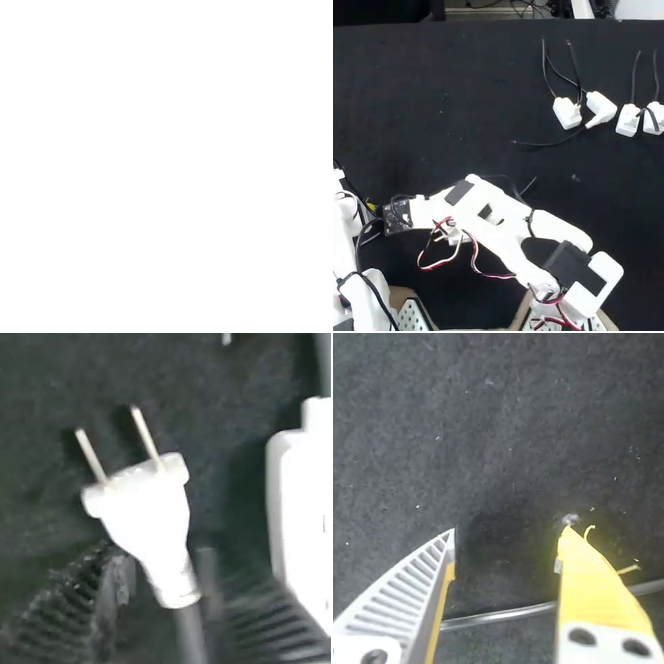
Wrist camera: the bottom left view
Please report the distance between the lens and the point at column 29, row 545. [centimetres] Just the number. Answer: 11.9
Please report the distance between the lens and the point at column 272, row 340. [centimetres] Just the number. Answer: 9.9
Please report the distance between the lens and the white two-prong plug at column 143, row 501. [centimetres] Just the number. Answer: 10.3
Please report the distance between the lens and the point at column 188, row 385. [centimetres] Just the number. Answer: 10.2
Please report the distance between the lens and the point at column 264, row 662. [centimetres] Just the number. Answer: 8.4
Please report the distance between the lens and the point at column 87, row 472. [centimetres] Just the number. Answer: 11.0
